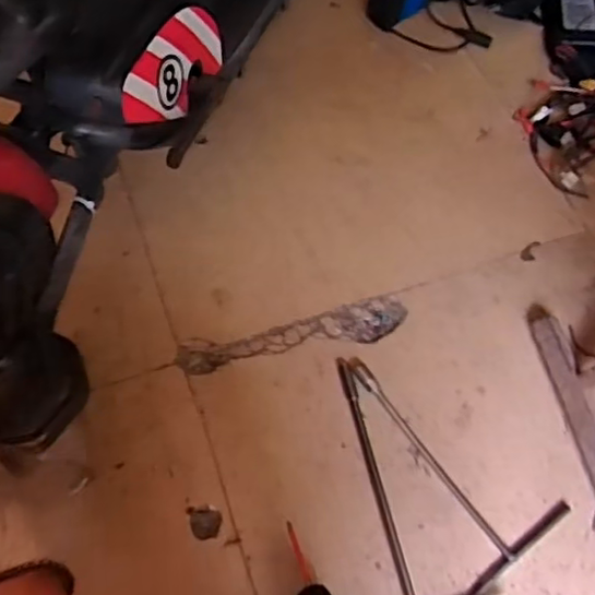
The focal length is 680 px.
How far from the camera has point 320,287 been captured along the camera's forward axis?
0.922m

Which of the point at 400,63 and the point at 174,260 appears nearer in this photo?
the point at 174,260

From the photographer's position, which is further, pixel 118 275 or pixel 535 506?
pixel 118 275

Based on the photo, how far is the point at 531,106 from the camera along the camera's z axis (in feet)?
3.578

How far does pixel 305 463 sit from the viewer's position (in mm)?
820

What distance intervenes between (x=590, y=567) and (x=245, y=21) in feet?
2.440

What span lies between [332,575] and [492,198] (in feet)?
1.866

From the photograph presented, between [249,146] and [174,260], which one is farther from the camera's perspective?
[249,146]

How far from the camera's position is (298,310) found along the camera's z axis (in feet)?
2.975

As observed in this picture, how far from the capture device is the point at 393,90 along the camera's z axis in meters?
1.079

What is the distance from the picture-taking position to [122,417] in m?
0.828

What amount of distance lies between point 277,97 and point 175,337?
1.492 ft

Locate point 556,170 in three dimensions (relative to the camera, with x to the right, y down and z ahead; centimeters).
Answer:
(38.2, -18.7, 102.0)

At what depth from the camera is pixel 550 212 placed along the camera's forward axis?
3.256ft

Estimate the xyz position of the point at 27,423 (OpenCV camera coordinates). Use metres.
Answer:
(-0.231, 0.107, 0.578)

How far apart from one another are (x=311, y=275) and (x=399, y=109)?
0.324 metres

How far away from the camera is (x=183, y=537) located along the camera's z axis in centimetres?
76.9

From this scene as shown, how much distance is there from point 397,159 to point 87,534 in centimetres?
66.6

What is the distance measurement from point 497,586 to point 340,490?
20.0 cm

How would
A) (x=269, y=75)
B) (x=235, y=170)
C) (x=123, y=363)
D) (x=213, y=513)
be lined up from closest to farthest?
(x=213, y=513) < (x=123, y=363) < (x=235, y=170) < (x=269, y=75)

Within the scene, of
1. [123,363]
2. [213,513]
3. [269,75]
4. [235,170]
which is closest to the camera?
[213,513]

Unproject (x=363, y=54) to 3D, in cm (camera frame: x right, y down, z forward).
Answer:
(10.8, -40.4, 113.5)

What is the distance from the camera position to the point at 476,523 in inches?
31.24
